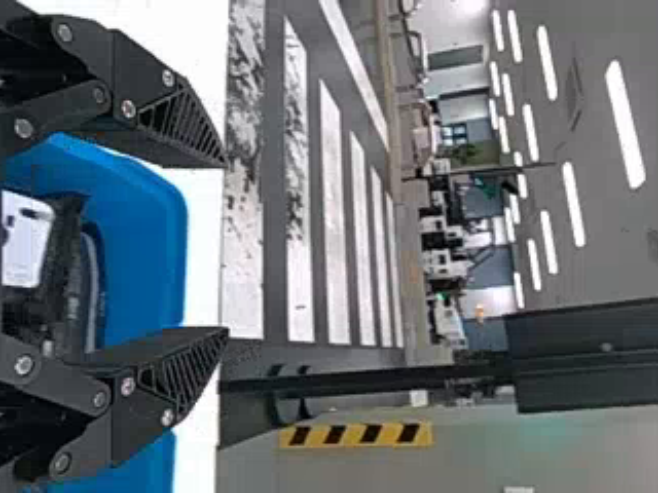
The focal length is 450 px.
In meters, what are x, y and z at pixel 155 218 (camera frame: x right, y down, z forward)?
(-0.149, -0.024, 0.401)

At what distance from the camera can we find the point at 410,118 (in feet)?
23.26

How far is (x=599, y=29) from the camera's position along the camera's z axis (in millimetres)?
4181

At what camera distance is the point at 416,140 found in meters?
7.06

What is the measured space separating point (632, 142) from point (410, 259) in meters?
3.62

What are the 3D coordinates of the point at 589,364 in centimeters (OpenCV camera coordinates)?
(82.0, 37.4, 132.8)

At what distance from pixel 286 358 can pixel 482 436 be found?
1117 mm

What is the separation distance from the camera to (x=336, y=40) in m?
4.52

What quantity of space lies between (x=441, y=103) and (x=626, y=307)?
22.926 ft

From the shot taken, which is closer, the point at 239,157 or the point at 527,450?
the point at 527,450

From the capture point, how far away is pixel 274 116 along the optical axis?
2.78 m

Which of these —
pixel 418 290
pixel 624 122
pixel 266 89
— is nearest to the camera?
pixel 266 89

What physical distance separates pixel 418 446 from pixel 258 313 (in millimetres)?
1018

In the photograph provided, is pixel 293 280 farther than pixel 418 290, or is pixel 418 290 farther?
pixel 418 290

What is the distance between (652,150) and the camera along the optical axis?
339.3 cm

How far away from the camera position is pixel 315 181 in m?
3.41

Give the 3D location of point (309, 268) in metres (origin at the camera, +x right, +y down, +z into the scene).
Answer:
(-0.125, 0.147, 3.069)

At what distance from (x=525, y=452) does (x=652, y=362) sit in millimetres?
860

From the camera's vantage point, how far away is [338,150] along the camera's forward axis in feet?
13.51

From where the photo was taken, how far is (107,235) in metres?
0.40

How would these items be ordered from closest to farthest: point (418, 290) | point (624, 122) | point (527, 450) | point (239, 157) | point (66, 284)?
point (66, 284) < point (527, 450) < point (239, 157) < point (624, 122) < point (418, 290)

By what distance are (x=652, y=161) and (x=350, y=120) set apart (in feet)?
9.34

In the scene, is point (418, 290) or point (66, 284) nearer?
point (66, 284)
